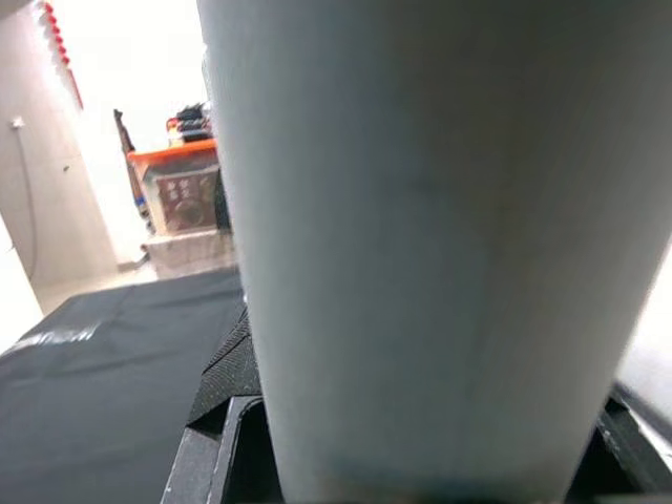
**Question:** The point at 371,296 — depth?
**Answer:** 44 mm

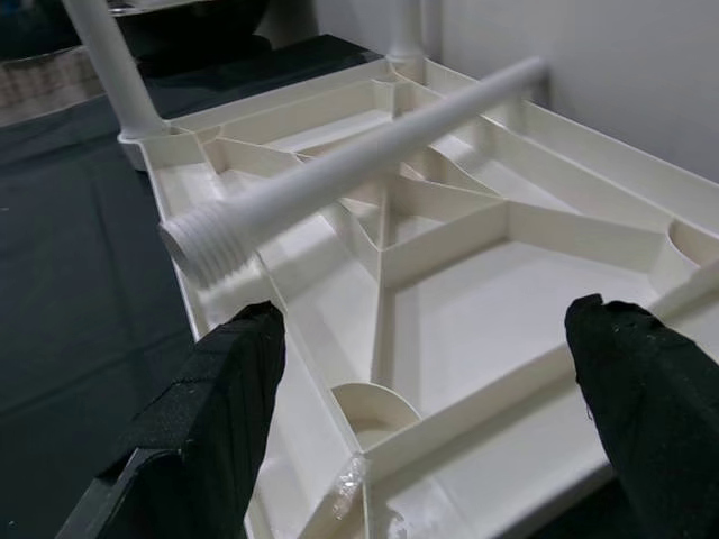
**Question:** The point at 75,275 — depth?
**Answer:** 369 mm

